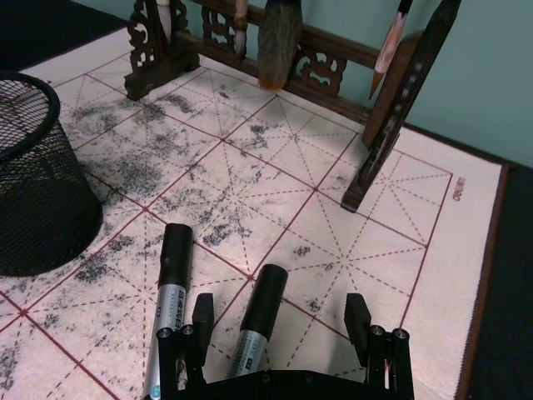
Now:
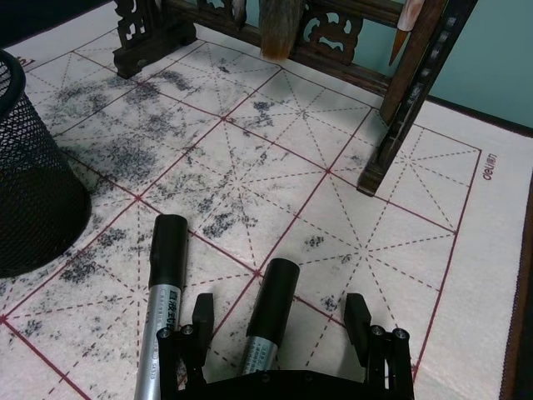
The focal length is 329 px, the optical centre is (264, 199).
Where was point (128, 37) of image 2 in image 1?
[139, 64]
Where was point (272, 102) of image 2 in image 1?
[267, 126]
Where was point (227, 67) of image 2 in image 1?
[227, 92]
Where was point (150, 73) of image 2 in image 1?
[156, 96]
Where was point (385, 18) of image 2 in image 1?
[365, 60]
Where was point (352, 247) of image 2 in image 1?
[335, 256]
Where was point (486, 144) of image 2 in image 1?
[457, 169]
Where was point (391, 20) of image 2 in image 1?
[369, 62]
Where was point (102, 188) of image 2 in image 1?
[113, 199]
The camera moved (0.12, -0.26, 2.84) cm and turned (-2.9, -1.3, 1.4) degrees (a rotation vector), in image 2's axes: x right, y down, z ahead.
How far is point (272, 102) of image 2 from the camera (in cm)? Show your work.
Same point in image 1: (267, 126)
Lens distortion: small
With the camera's turn undone = (267, 126) rotated by (2.9, 1.3, -1.4) degrees = (273, 108)
Parallax in y = 108 - 102 = 6 px, too small to triangulate
Estimated depth ~ 29.6 cm
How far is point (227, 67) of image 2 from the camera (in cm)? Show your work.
Same point in image 1: (227, 92)
Lens distortion: small
With the camera's turn undone = (227, 92) rotated by (2.9, 1.3, -1.4) degrees = (231, 74)
Parallax in y = 74 - 67 = 7 px, too small to triangulate
Estimated depth ~ 32.7 cm
